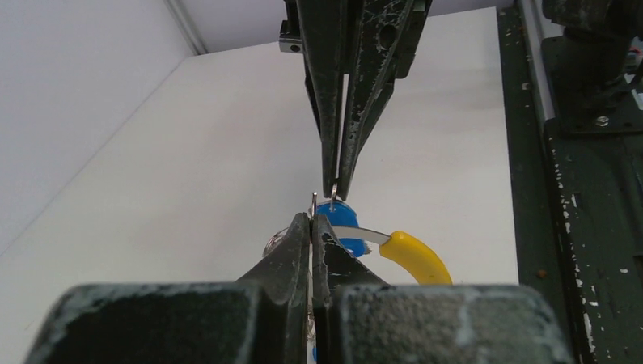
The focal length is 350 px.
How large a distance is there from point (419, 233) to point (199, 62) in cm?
69.7

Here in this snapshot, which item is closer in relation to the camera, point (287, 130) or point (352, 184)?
point (352, 184)

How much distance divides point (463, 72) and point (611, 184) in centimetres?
25.1

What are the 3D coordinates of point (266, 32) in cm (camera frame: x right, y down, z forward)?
(-13.1, -35.4, 82.4)

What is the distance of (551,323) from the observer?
0.03 meters

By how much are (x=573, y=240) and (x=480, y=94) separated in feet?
0.77

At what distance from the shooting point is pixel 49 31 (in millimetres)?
584

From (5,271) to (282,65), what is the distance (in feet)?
1.83

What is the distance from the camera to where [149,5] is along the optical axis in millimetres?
768

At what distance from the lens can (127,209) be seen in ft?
1.68

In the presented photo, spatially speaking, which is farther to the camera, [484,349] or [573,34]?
[573,34]

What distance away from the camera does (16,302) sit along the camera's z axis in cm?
44.2

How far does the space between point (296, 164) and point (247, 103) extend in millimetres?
214

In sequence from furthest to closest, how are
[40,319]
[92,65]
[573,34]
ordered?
[92,65] > [40,319] > [573,34]

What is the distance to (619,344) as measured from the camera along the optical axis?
0.787 ft

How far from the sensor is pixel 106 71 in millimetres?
677

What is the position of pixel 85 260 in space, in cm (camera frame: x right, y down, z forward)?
(-31.9, 10.5, 46.1)

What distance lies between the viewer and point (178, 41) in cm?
84.8

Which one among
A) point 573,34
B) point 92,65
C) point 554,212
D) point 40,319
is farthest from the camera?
point 92,65

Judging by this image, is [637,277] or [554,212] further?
[554,212]

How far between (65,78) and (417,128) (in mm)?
610

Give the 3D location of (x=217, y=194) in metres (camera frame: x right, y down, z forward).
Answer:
(-0.142, 0.017, 0.475)

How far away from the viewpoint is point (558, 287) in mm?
284
